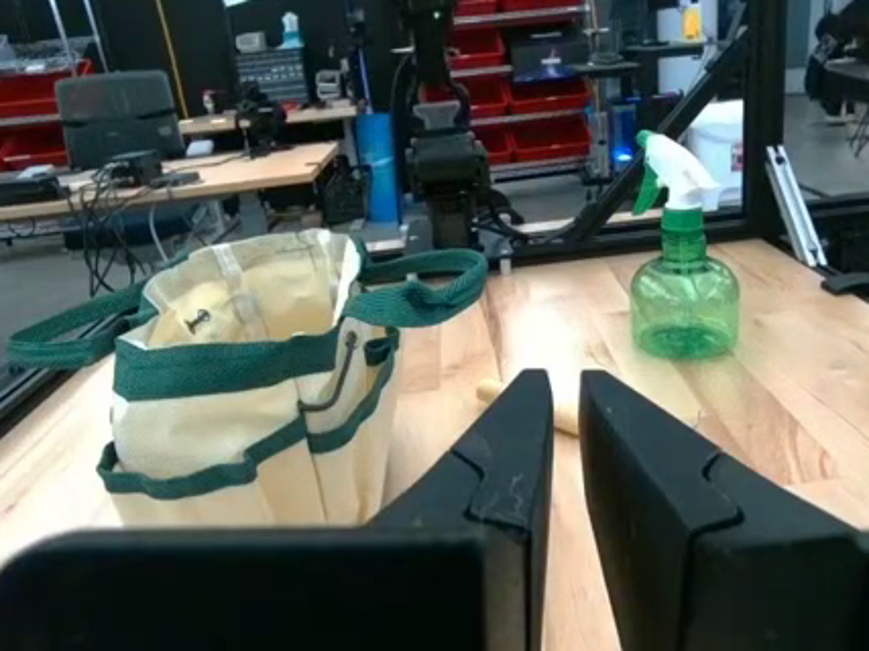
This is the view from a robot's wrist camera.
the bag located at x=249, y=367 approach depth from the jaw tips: 134 mm
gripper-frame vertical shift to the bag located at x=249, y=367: down: 60 mm
